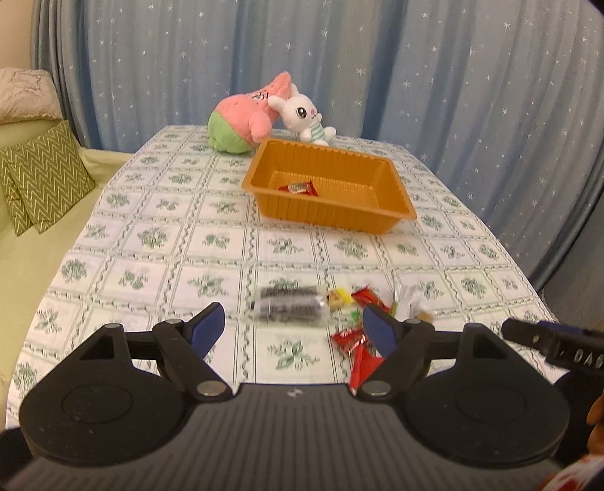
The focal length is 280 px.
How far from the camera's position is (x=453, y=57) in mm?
702

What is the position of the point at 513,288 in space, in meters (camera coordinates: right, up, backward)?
(0.393, -0.089, -0.387)

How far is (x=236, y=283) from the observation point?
13.46 inches

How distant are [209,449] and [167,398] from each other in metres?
0.018

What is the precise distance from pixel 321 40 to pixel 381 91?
0.265m

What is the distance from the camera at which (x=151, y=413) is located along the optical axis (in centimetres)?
4.7

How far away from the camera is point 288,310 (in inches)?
11.60

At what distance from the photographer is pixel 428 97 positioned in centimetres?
78.2

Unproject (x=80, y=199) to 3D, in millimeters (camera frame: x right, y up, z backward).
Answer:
(-923, 171, -952)

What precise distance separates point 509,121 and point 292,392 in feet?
3.616

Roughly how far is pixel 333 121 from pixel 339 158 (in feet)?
1.238

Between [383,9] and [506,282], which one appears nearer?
[506,282]

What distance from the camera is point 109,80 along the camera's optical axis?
2.948ft

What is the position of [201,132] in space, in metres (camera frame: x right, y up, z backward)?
(-0.267, 0.309, -0.742)

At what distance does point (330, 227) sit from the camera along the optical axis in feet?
1.495

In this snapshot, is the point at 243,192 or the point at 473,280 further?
the point at 243,192

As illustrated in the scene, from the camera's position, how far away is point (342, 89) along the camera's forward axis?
783mm

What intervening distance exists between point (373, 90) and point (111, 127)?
114.9cm

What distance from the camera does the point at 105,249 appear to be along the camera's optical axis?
34.3 cm

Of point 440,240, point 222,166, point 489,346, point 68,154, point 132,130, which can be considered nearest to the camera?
point 489,346

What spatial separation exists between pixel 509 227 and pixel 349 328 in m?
1.227

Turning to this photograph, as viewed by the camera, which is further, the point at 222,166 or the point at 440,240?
the point at 222,166

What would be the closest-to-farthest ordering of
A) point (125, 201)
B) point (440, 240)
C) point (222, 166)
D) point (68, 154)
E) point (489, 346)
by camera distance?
1. point (489, 346)
2. point (125, 201)
3. point (440, 240)
4. point (222, 166)
5. point (68, 154)
